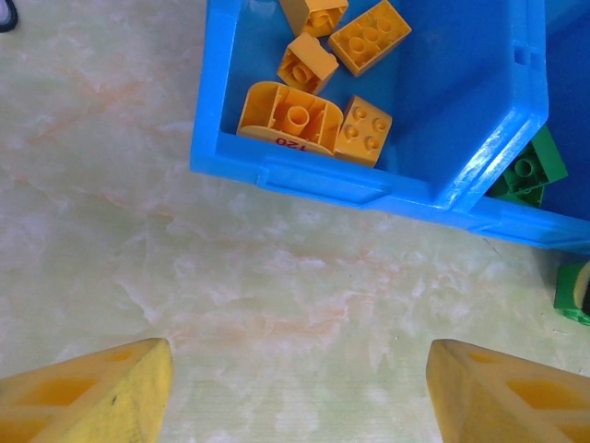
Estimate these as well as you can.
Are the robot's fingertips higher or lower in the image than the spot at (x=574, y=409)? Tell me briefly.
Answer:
In the image, the robot's fingertips appear higher than the spot at (x=574, y=409).
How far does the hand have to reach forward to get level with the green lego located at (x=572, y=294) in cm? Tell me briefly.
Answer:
The green lego located at (x=572, y=294): 14.8 centimetres.
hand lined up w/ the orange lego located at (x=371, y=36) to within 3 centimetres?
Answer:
No
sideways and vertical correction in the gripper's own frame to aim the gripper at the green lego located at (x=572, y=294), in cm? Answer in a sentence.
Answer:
To center the green lego located at (x=572, y=294) on the tool axis, the gripper moves 21.0 centimetres right and 11.1 centimetres down.
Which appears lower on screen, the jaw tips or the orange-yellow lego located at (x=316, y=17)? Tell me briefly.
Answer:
In the image, the jaw tips appear lower than the orange-yellow lego located at (x=316, y=17).
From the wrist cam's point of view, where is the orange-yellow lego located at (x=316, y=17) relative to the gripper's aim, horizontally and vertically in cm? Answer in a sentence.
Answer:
The move is 1.0 centimetres right and 7.4 centimetres up.
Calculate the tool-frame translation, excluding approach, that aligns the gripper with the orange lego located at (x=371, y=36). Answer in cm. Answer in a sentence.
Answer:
The sideways and vertical offset from the gripper's axis to the orange lego located at (x=371, y=36) is 5.2 centimetres right and 6.2 centimetres up.
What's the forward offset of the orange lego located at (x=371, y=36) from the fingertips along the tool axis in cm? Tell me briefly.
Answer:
Looks like 23.6 centimetres.
